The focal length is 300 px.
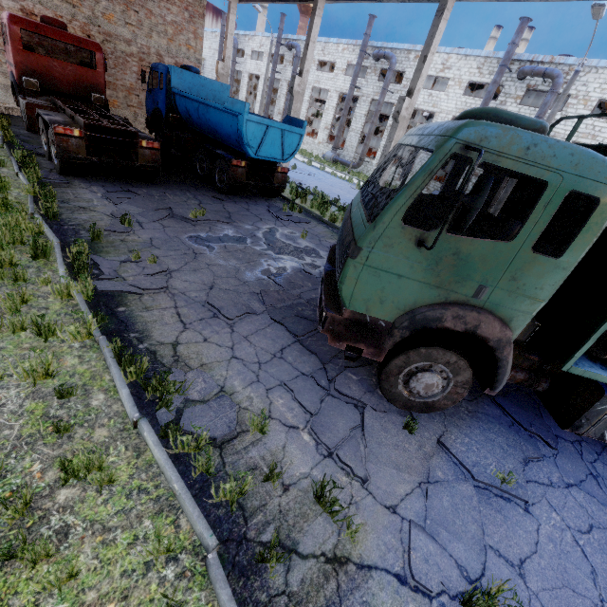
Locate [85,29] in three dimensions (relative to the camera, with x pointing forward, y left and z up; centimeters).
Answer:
(1410, 1011, 1271)

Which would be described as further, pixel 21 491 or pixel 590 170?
pixel 590 170

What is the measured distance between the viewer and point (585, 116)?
441 cm

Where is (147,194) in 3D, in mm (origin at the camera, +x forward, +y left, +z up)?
(9516, 4892, 3405)

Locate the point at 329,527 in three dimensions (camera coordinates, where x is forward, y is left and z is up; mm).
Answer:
(2992, -257, -2211)

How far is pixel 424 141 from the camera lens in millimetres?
3406

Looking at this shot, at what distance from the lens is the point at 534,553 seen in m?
3.31

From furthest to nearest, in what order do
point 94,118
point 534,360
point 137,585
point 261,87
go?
1. point 261,87
2. point 94,118
3. point 534,360
4. point 137,585

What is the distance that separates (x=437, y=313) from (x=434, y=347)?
629mm

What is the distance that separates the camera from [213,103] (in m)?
11.0

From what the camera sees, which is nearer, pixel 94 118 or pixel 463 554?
pixel 463 554

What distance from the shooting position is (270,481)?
10.6 feet

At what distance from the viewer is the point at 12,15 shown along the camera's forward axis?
406 inches

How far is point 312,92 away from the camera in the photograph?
3609cm

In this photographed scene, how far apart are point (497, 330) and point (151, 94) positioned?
1768 cm

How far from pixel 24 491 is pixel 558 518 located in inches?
223

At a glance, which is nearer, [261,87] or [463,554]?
[463,554]

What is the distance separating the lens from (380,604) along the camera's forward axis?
260 cm

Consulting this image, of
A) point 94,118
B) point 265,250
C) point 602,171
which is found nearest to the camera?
point 602,171

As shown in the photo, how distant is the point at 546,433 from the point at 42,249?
9110 mm

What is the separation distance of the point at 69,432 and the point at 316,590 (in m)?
2.78

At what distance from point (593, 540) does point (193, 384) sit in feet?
17.1

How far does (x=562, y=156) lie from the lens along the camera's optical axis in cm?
281
